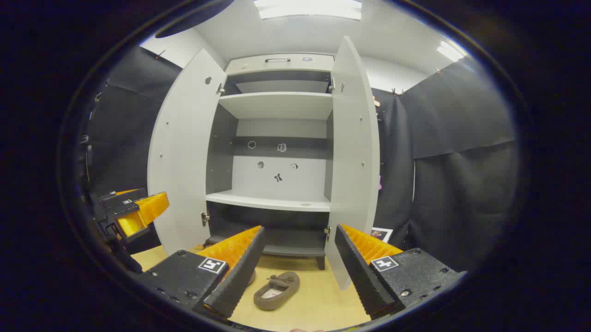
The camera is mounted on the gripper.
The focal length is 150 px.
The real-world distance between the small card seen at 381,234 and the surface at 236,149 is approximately 89.6 cm.
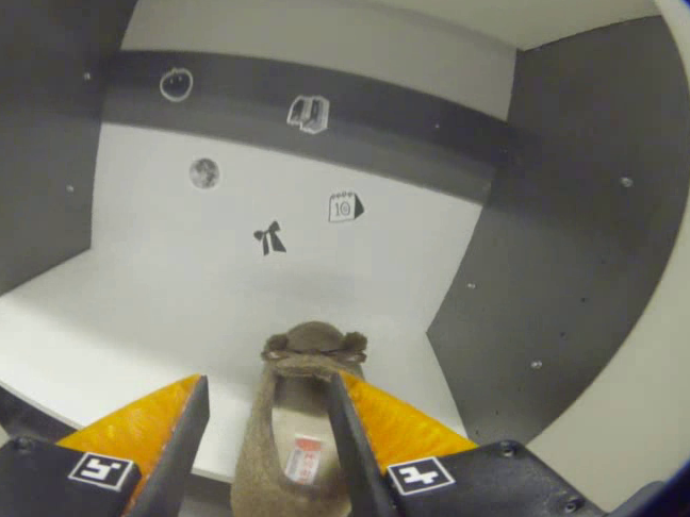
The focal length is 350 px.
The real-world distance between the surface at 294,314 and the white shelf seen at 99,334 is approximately 22.6 cm.
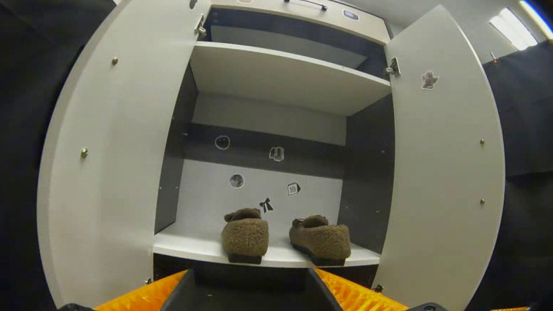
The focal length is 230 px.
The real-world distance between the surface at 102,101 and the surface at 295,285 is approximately 68.6 cm.
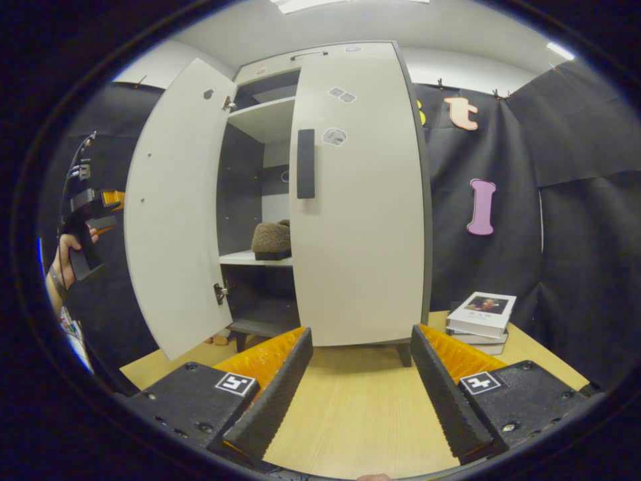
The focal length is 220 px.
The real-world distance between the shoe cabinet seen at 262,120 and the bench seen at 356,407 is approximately 85.5 cm.
